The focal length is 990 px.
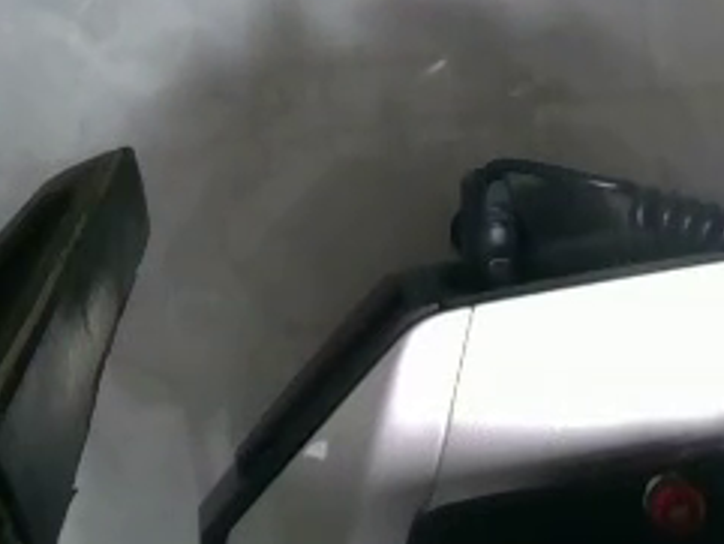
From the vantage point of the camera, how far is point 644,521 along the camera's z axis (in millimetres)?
468

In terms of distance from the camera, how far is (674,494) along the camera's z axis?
461mm

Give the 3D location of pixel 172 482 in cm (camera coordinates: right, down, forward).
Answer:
(-13.7, 15.4, 74.4)

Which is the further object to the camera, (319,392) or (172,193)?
(172,193)

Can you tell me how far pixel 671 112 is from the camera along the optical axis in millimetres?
669

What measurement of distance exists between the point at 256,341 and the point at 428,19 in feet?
0.83

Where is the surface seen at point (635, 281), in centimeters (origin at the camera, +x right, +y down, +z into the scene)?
(12.1, 0.4, 42.2)

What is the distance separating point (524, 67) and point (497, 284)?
10.23 inches

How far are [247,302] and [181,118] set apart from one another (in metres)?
0.14

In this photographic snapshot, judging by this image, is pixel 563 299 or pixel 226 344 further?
pixel 226 344

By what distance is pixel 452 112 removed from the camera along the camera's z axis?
0.65m

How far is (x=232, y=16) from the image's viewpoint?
61.3 centimetres

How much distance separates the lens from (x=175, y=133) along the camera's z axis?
63.8 cm

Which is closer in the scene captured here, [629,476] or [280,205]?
[629,476]

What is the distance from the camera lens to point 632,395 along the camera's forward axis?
44.1 cm

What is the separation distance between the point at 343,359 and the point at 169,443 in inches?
12.40

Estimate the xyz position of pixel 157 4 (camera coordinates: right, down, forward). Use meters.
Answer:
(-0.124, -0.164, 0.606)

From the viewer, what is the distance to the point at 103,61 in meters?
0.62

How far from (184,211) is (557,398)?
31.5 centimetres

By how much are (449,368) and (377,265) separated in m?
0.26

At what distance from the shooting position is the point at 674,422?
17.68 inches
